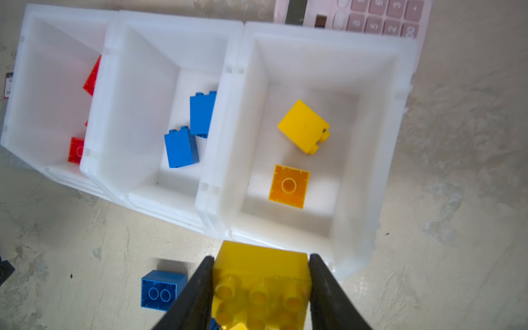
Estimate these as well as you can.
Q: If the image is revealed gradually from the bottom up, which of the small yellow lego located at (303, 126) or the blue brick located at (162, 284) appears last?
A: the small yellow lego
Q: From the viewpoint of someone facing the lens, which side is the small yellow lego located at (303, 126) on when compared to the blue brick located at (162, 284), right or left?
A: left
Q: A tray lid slides in from the camera's right side. Which is hidden last: the small yellow lego located at (303, 126) or the blue brick located at (162, 284)?
A: the blue brick
